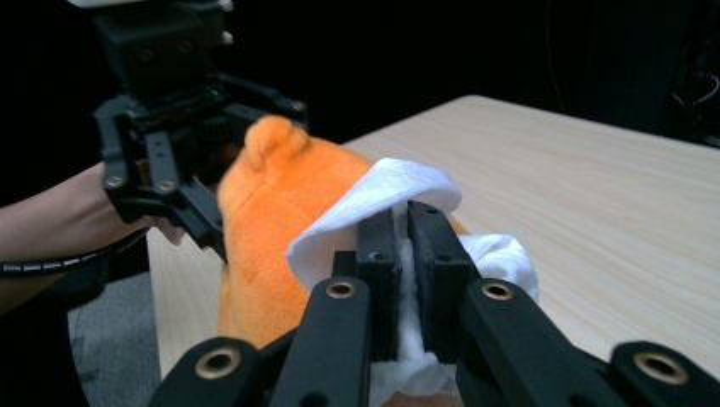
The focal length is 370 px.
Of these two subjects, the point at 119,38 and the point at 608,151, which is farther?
the point at 608,151

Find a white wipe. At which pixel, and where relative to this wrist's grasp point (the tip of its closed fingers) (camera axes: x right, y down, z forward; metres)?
(399,199), offset (0.002, -0.010, -0.013)

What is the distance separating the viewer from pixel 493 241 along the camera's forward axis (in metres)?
0.096

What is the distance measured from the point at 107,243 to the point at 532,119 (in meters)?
0.563

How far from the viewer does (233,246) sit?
4.34 inches

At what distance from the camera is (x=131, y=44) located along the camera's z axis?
6.59 inches

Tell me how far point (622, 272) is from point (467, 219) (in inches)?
5.55

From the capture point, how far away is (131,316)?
1.356 m

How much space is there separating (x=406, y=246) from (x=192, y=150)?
0.142 metres

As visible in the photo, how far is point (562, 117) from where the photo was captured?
548 mm

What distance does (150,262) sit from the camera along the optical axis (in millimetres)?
429

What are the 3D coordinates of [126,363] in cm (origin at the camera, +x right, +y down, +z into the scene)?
(-74.6, 51.1, 117.4)

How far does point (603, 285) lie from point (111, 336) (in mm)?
1516

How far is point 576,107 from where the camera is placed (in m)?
1.515

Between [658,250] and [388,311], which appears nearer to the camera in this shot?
[388,311]

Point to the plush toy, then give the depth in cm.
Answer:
[281,221], 11.4 cm

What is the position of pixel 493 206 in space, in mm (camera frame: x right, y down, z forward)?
(146, 2, 400)

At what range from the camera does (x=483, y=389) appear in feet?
0.212
